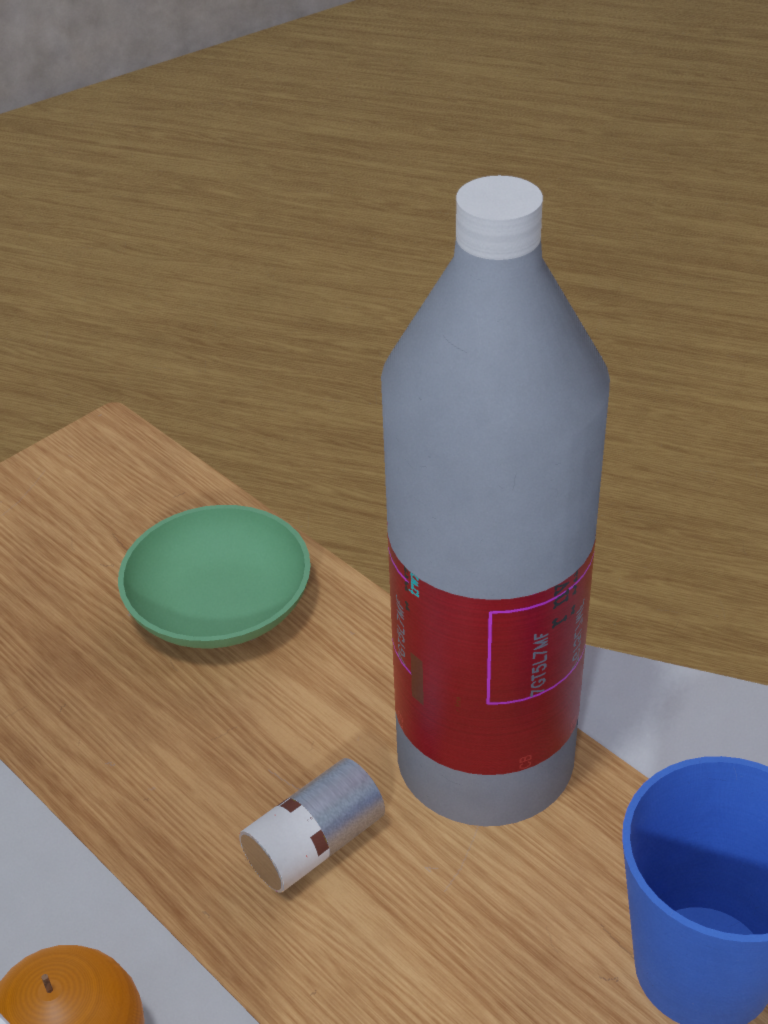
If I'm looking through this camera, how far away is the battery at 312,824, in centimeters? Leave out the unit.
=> 63.6
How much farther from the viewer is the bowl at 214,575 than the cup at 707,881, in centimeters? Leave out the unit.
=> 17.4
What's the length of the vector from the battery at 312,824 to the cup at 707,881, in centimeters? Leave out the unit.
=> 17.6
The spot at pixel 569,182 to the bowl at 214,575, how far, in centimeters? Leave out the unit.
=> 193.6
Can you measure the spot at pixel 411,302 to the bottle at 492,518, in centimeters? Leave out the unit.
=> 180.2
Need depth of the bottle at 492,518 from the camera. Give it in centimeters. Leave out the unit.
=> 53.4
